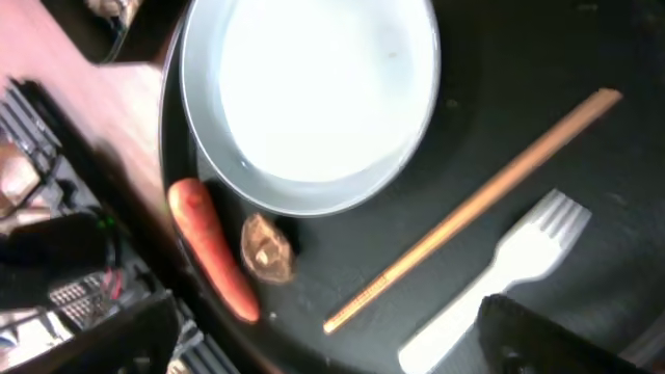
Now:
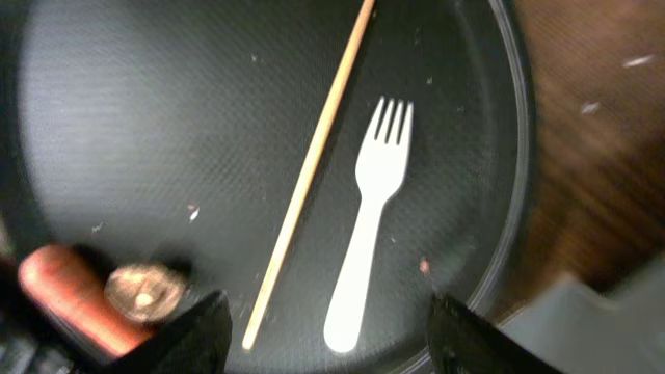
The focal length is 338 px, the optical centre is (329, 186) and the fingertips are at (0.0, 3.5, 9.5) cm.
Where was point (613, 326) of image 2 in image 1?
out of view
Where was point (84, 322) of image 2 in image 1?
[202, 254]
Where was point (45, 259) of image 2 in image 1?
[188, 190]
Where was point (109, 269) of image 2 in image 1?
[236, 217]
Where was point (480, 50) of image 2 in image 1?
out of view
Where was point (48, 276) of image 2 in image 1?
[189, 207]
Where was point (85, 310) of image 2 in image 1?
[207, 245]
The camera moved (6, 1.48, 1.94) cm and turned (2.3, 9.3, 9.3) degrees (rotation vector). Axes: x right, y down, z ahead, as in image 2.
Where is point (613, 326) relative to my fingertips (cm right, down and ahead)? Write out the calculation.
Match in image 1: out of view, so can't triangulate
Depth by eye ≈ 16.3 cm
Right of the camera ≈ 13.9 cm
Down from the camera ≈ 6.8 cm
Offset = (right, down, depth) - fingertips = (13.9, 6.8, 16.3) - (0.0, 3.5, 9.5) = (13.9, 3.3, 6.8) cm
Between the fingers? no
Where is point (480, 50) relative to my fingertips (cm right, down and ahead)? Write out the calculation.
Match in image 1: out of view, so can't triangulate
Depth by eye ≈ 17.2 cm
Right of the camera = (x - centre x) · depth / focal length = (480 - 329) · 17.2 / 338 = 7.7 cm
Down from the camera = (y - centre y) · depth / focal length = (50 - 186) · 17.2 / 338 = -6.9 cm
Offset = (right, down, depth) - fingertips = (7.7, -6.9, 17.2) - (0.0, 3.5, 9.5) = (7.7, -10.4, 7.7) cm
Between the fingers? no
